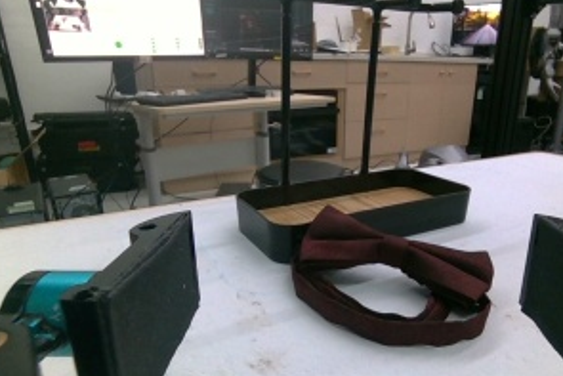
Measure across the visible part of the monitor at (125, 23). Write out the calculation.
Physical span ≈ 58.0 cm
Edges: (35, 23), (201, 23)
Span in the image = 201 - 35 = 166 px
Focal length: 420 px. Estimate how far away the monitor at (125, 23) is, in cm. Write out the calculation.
Depth = focal length * physical span / span in the image = 420 * 58.0 / 166 = 146.7 cm
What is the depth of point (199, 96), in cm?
158.2
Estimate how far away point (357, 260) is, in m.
0.261
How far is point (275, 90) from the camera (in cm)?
190.6
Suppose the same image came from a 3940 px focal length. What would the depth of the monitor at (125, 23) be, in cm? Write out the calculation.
Depth = focal length * physical span / span in the image = 3940 * 58.0 / 166 = 1376.6 cm
